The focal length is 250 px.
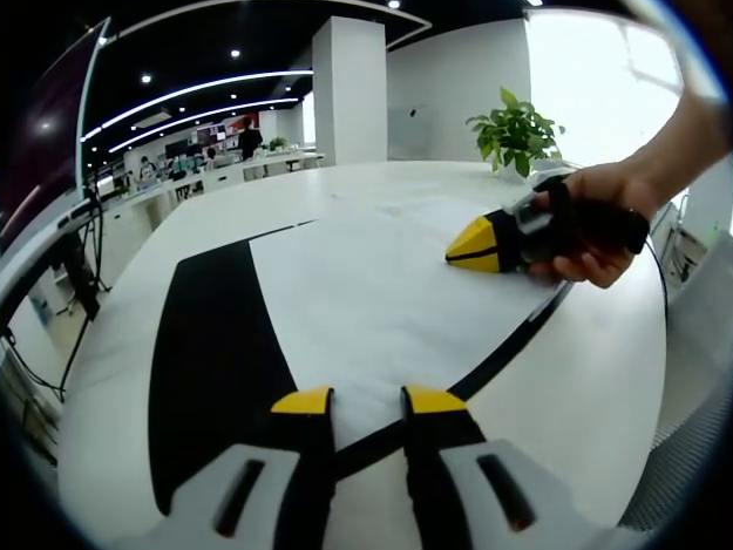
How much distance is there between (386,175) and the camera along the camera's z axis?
0.725 metres

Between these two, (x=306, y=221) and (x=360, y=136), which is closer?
(x=306, y=221)

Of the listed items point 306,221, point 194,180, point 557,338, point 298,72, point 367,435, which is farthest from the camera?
point 298,72

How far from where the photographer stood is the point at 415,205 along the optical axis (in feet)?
1.236

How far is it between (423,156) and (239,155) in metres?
2.989

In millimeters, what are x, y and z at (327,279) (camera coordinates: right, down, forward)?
(-35, 4, 219)

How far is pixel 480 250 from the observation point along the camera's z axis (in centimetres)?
19.7

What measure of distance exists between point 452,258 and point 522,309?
3.09 inches

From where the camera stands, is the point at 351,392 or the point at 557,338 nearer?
the point at 351,392

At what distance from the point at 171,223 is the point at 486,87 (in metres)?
3.033

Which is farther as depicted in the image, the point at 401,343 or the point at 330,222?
the point at 330,222

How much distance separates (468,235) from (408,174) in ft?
2.033

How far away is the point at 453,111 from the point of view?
238.4 centimetres

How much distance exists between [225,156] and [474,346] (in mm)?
4306

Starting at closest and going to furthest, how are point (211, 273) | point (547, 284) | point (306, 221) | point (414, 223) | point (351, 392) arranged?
point (351, 392)
point (547, 284)
point (211, 273)
point (414, 223)
point (306, 221)

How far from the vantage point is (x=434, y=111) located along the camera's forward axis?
2.595 m

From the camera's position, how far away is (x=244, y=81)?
3782mm

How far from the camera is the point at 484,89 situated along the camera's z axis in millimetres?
1931

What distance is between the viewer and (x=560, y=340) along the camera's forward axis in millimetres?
141

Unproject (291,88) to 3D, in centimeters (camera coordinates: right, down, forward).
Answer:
(-197.5, -488.9, 489.0)

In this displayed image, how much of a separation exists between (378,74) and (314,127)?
1.071 meters

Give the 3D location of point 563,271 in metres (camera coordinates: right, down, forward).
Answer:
(0.167, -0.003, 0.161)

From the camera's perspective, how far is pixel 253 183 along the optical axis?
79.1 centimetres
